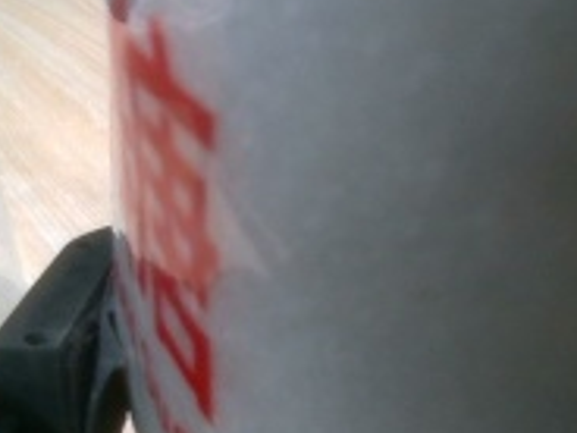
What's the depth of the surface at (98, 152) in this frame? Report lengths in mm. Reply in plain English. In camera coordinates, the surface at (98, 152) has a depth of 284 millimeters.
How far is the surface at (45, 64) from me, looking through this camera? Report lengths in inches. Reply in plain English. The estimated depth of the surface at (45, 64) from the camera is 14.5 inches.
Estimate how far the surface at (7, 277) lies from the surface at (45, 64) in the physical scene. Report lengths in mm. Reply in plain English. Between the surface at (45, 64) and the surface at (7, 277), the distance is 219 millimeters.
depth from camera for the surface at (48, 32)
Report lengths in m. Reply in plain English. The z-distance from the camera to the surface at (48, 32) is 0.409 meters.
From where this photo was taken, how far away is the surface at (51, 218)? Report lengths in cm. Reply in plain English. The range from the camera to the surface at (51, 218) is 24.3 centimeters.
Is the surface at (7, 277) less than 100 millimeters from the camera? nope
